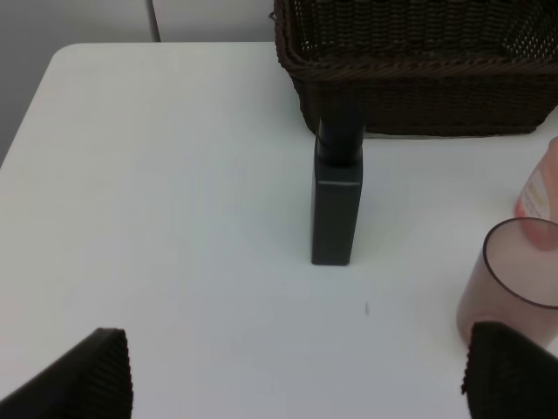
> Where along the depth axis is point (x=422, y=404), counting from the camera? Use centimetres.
about 37.3 centimetres
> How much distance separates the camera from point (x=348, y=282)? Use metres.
about 0.437 metres
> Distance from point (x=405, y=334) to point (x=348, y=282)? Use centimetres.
about 6.1 centimetres
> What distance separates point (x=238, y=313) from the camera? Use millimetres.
about 421 millimetres
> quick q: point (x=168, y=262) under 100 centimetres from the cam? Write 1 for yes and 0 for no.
1
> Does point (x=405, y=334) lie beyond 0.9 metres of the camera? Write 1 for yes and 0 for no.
0
